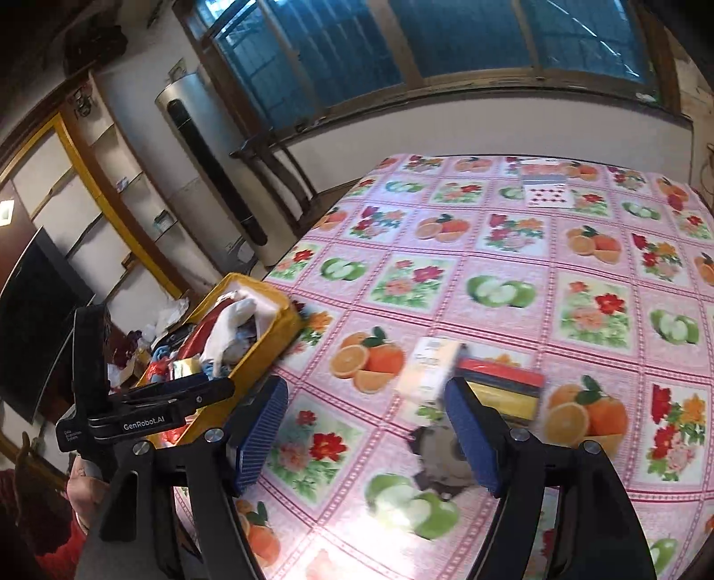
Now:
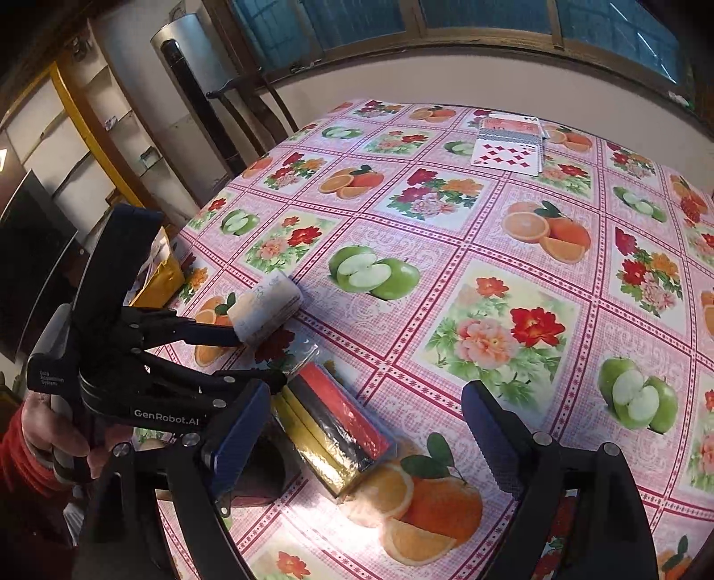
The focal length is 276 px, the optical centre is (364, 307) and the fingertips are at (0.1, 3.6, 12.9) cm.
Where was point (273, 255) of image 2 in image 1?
[406, 291]
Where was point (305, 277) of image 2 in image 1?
[451, 303]
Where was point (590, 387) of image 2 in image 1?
[648, 329]
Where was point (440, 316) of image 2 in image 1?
[559, 309]
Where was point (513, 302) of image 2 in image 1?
[593, 293]
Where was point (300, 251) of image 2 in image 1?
[433, 286]
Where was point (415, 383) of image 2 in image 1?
[563, 351]
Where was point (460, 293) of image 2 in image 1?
[564, 294]
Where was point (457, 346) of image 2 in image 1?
[576, 324]
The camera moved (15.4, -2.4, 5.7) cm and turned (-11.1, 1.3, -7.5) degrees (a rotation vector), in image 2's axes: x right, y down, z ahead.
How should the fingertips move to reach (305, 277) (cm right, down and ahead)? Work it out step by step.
Match in image 1: (451, 303)
Lens distortion: small
With the camera's turn undone = (451, 303) rotated by (11.1, -1.3, 7.5) degrees = (449, 260)
Parallax in x = 449 - 305 = 144 px
Pixels from centre = 449 - 364 = 85 px
Depth = (focal length * move right - pixels from centre * move ahead) / parallax = (276 * 15.4 - 85 * 5.7) / 144 = (4250.4 - 484.5) / 144 = 3765.9 / 144 = 26.2 cm
Right of the camera = (x - centre x) * depth / focal length = (305 - 364) * 26.2 / 276 = -5.6 cm
Down from the camera = (y - centre y) * depth / focal length = (277 - 307) * 26.2 / 276 = -2.8 cm
From the fingertips = (right, down, depth) - fingertips = (-5.6, -2.8, 26.2) - (0.1, 3.6, 12.9) = (-5.7, -6.4, 13.3) cm
Between the fingers? no
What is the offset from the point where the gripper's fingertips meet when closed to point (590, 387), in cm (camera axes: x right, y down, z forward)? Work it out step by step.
Match in image 1: (648, 329)
Lens distortion: too large to triangulate
Estimated depth ≈ 13.0 cm
Right of the camera ≈ 14.9 cm
Down from the camera ≈ 5.3 cm
From the fingertips = (right, down, depth) - fingertips = (14.9, 5.3, 13.0) - (0.1, 3.6, 12.9) = (14.8, 1.7, 0.1) cm
Between the fingers? no
